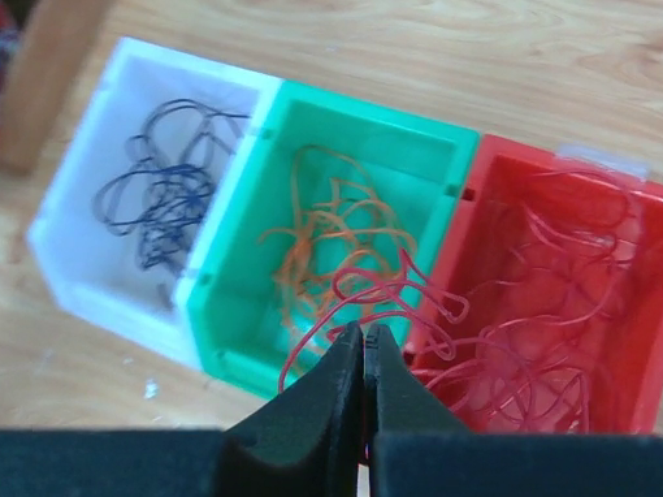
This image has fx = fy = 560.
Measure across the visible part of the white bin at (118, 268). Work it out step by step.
Actual size ≈ 18.4 cm
Edge pixels: (105, 328), (185, 53)
Size in pixels = √((185 − 105)² + (328 − 53)²) = 286 px
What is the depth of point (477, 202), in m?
0.290
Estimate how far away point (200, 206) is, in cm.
40.0
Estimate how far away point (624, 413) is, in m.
0.268
